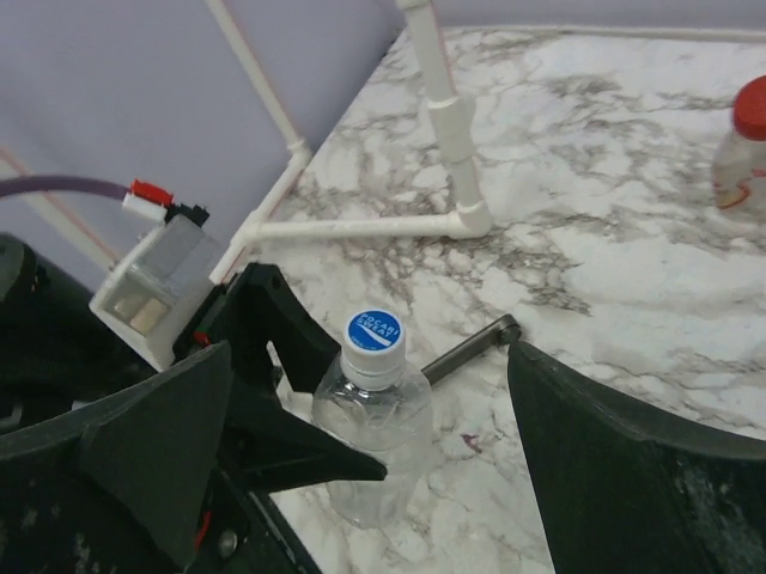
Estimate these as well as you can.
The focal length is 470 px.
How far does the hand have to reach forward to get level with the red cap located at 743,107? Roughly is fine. 8 in.
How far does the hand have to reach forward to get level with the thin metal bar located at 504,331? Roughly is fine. 7 in.
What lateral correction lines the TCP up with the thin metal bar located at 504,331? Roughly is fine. Right by 5 in.
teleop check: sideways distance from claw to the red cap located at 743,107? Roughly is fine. Right by 10 in.
